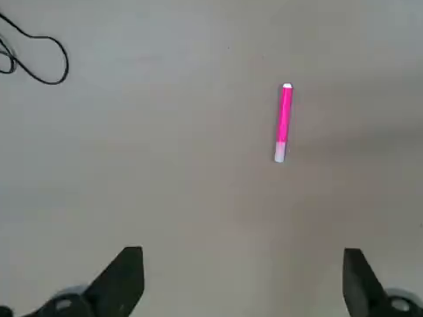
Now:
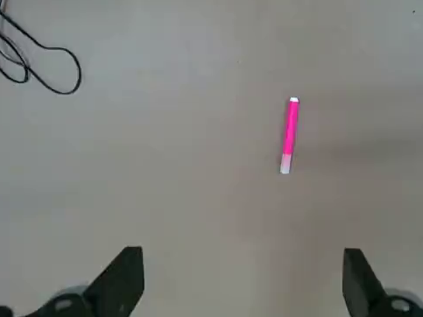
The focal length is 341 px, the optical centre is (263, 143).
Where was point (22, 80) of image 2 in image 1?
[8, 70]
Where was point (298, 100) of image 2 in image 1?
[291, 86]
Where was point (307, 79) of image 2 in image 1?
[301, 64]
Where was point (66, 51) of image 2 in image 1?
[52, 39]
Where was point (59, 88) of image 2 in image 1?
[47, 78]
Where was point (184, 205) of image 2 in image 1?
[177, 195]
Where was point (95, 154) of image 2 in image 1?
[86, 145]
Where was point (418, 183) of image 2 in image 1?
[415, 169]
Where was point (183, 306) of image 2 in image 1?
[179, 297]
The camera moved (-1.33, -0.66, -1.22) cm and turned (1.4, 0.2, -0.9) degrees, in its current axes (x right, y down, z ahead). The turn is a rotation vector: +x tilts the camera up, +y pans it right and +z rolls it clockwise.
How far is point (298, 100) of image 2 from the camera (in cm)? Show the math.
Same point in image 1: (291, 86)
Lens distortion: small
Corrected for the turn = (291, 86) rotated by (-1.4, -0.2, 0.9) degrees = (291, 95)
Shift in x = 291 - 298 = -7 px, too small to triangulate
Depth by eye ≈ 57.3 cm
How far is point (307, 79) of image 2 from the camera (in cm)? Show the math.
Same point in image 1: (301, 64)
Lens distortion: small
Corrected for the turn = (301, 64) rotated by (-1.4, -0.2, 0.9) degrees = (301, 73)
Shift in x = 301 - 307 = -6 px, too small to triangulate
Depth by eye ≈ 56.9 cm
